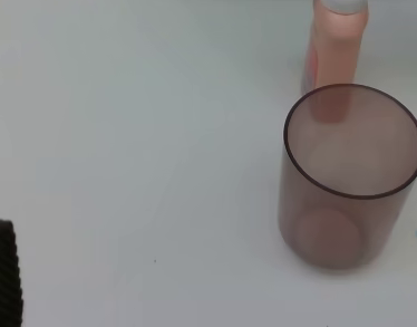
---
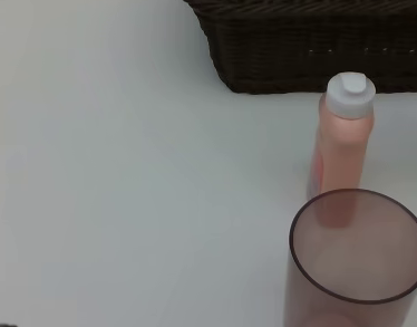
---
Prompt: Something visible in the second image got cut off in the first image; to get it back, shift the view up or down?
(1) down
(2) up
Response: 2

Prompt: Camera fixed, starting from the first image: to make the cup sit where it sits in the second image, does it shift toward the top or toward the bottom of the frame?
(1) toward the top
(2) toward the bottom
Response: 2

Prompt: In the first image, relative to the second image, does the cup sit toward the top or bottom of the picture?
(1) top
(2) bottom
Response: 1

